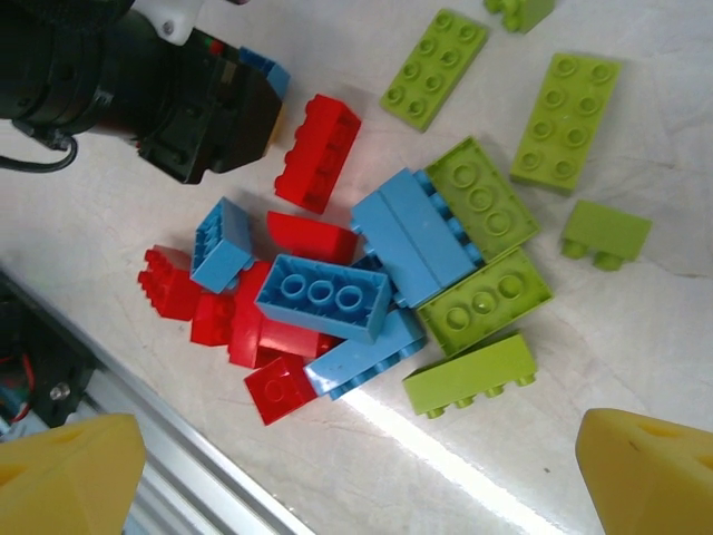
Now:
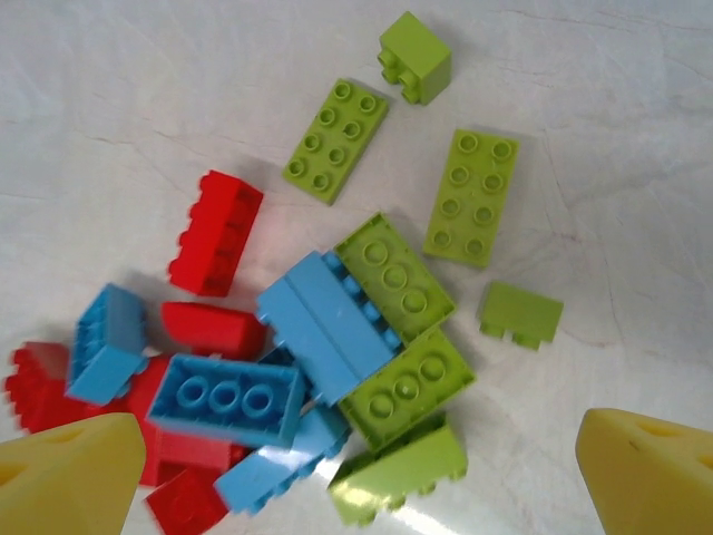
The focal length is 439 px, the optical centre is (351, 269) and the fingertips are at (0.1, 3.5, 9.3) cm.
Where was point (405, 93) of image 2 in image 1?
[505, 20]
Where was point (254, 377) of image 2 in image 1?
[347, 279]
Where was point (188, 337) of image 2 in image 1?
[290, 242]
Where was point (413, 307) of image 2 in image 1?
[496, 227]
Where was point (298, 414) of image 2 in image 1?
[383, 312]
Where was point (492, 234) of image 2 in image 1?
[583, 158]
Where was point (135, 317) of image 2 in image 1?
[244, 226]
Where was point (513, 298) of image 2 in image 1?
[598, 214]
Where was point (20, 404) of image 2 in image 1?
[150, 291]
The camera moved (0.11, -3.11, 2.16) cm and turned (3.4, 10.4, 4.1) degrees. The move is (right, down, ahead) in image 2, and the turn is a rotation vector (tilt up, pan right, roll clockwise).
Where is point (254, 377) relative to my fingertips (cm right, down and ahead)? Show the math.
In image 1: (347, 279)
Lens distortion: small
With the camera's turn undone = (347, 279) rotated by (-3.4, -10.4, -4.1) degrees = (268, 309)
Disparity in y = 309 - 377 = -68 px
Pixels from centre = 309 - 269 = 40 px
Depth = (focal length * move down - pixels from centre * move ahead) / disparity = (439 * (-3.11) - 40 * 2.16) / (-68) = (-1365.29 - 86.4) / (-68) = -1451.69 / (-68) = 21.3 cm
Right of the camera = (x - centre x) * depth / focal length = (254 - 351) * 21.3 / 439 = -4.7 cm
Down from the camera = (y - centre y) * depth / focal length = (377 - 269) * 21.3 / 439 = 5.2 cm
From the fingertips = (right, down, depth) - fingertips = (-4.7, 5.2, 21.3) - (0.1, 3.5, 9.3) = (-4.8, 1.7, 12.0) cm
Between the fingers? no
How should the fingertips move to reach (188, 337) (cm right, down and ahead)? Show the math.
In image 1: (290, 242)
Lens distortion: small
With the camera's turn undone = (290, 242) rotated by (-3.4, -10.4, -4.1) degrees = (205, 275)
Disparity in y = 275 - 337 = -62 px
Pixels from centre = 275 - 269 = 6 px
Depth = (focal length * move down - pixels from centre * move ahead) / disparity = (439 * (-3.11) - 6 * 2.16) / (-62) = (-1365.29 - 12.96) / (-62) = -1378.25 / (-62) = 22.2 cm
Right of the camera = (x - centre x) * depth / focal length = (188 - 351) * 22.2 / 439 = -8.2 cm
Down from the camera = (y - centre y) * depth / focal length = (337 - 269) * 22.2 / 439 = 3.4 cm
From the fingertips = (right, down, depth) - fingertips = (-8.2, 3.4, 22.2) - (0.1, 3.5, 9.3) = (-8.3, -0.1, 12.9) cm
Between the fingers? no
